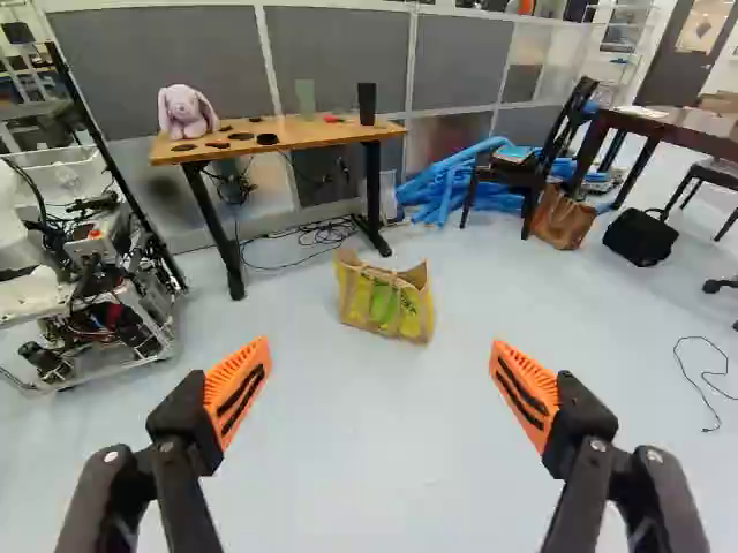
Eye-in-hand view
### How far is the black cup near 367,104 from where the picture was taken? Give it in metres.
1.29 meters.

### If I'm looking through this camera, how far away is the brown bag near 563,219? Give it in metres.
1.74 meters.

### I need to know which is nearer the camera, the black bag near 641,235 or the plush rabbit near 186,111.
The plush rabbit.

